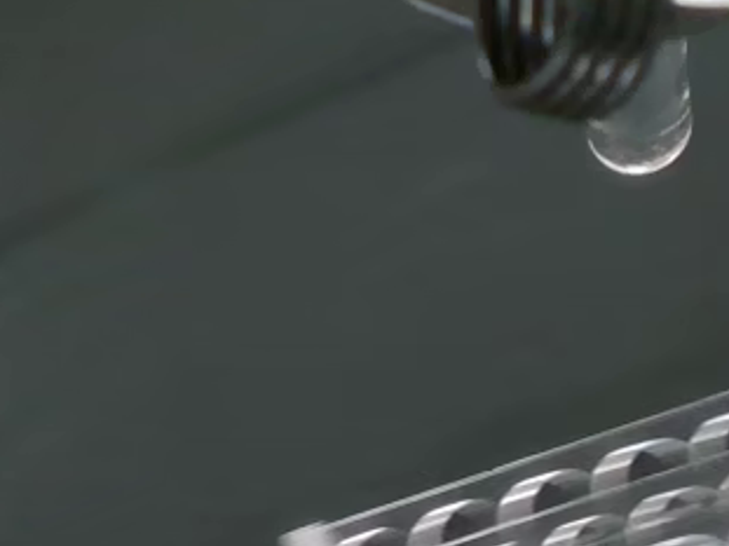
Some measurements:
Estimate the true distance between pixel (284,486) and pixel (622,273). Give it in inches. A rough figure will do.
5 inches.

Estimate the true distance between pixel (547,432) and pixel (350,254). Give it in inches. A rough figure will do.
4 inches.

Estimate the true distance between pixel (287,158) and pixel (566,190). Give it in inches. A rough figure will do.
4 inches.

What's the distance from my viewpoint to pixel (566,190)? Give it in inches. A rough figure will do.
18 inches.

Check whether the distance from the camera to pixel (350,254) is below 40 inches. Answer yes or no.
Yes.

